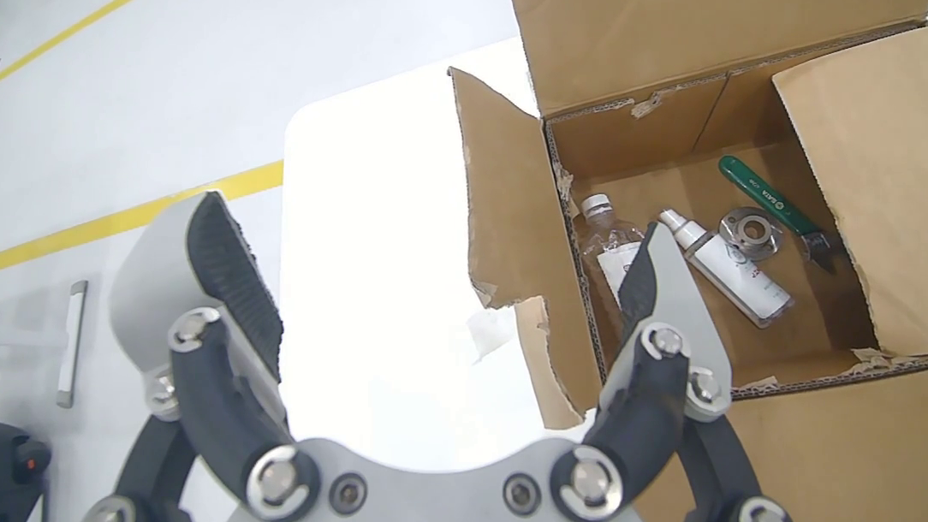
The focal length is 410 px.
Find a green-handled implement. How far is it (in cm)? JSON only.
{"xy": [822, 247], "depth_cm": 38.3}
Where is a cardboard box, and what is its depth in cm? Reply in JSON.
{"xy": [761, 24], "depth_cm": 30.0}
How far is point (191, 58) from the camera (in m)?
1.84
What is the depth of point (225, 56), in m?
1.77
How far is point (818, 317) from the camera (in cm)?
37.0
